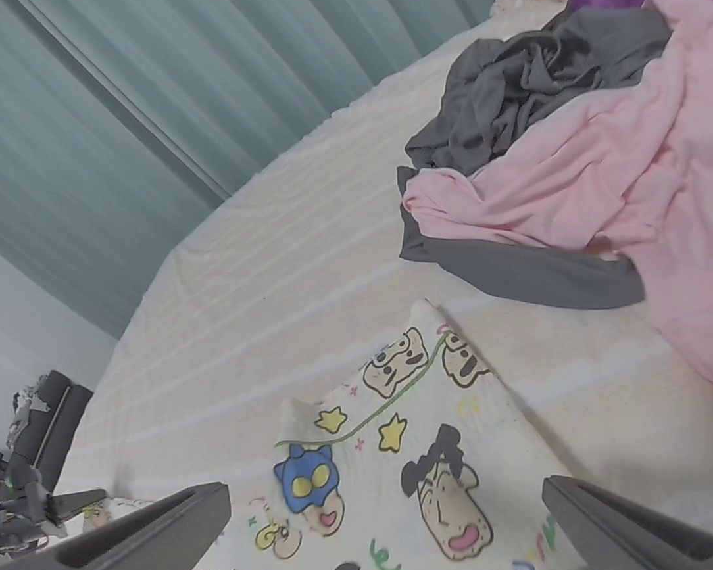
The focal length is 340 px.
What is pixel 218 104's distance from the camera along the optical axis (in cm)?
123.6

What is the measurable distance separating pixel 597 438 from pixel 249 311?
0.404 metres

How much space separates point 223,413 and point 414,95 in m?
0.634

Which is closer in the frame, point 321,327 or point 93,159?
point 321,327

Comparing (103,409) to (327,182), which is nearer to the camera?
(327,182)

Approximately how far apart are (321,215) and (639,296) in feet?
1.362

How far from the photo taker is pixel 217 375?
385mm

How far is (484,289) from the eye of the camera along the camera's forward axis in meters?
0.218

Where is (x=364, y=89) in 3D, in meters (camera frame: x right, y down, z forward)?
(0.025, -0.739, 1.200)

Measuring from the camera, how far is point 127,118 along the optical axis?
48.89 inches

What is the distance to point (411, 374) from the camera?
20.5 cm

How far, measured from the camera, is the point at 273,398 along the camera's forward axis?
0.940ft

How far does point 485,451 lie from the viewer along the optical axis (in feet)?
0.437

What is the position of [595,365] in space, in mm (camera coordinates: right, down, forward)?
(118, 38, 142)

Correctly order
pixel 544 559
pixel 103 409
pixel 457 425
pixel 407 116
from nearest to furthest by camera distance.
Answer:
1. pixel 544 559
2. pixel 457 425
3. pixel 407 116
4. pixel 103 409

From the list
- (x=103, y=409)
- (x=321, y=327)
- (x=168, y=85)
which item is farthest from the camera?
(x=168, y=85)

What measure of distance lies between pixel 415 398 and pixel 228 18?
142.2 centimetres

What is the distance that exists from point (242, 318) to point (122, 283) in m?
1.867

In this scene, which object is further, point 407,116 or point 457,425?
point 407,116

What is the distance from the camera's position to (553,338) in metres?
0.167

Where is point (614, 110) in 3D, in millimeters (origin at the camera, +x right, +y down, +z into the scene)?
(145, -104, 155)

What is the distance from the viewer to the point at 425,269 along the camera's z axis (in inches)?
10.70

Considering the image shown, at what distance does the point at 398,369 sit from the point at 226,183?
1.471 meters
